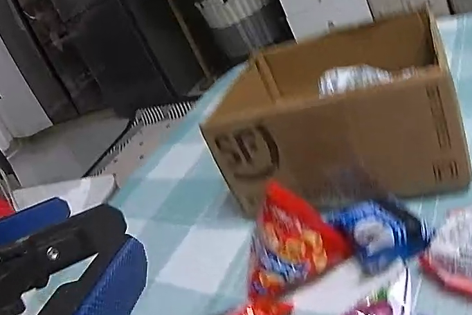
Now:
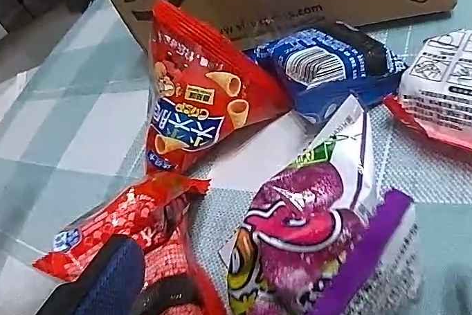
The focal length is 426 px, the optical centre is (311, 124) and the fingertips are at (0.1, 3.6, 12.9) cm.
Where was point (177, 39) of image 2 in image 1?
[282, 209]
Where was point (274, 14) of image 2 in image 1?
[341, 187]
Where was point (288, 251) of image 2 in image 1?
out of view
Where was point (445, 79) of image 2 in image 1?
[458, 245]
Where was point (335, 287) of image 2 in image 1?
out of view
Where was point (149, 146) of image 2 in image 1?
[255, 279]
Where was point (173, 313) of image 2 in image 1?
out of view
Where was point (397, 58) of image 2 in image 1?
[428, 227]
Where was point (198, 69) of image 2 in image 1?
[294, 230]
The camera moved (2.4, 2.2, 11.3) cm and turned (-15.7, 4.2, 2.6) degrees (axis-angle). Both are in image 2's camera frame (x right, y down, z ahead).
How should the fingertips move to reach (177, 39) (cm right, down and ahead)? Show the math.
Match in image 1: (282, 209)
Lens distortion: too large to triangulate
Depth by eye ≈ 20.6 cm
Right of the camera ≈ -6.8 cm
Down from the camera ≈ -4.4 cm
Offset = (right, down, depth) − fingertips = (-6.8, -4.4, 20.6) − (0.1, 3.6, 12.9) = (-6.9, -8.0, 7.7) cm
If I closed now, would that point be between the fingertips? no
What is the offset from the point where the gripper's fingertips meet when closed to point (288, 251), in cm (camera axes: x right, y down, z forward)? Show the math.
Match in image 1: out of view, so can't triangulate
Depth by eye ≈ 12.7 cm
Right of the camera = (x − centre x) × depth / focal length = (288 − 311) × 12.7 / 426 = -0.7 cm
Down from the camera = (y − centre y) × depth / focal length = (251 − 124) × 12.7 / 426 = 3.8 cm
Offset = (right, down, depth) − fingertips = (-0.7, 3.8, 12.7) − (0.1, 3.6, 12.9) = (-0.8, 0.2, -0.2) cm
If I closed now, would that point be between the fingertips? yes
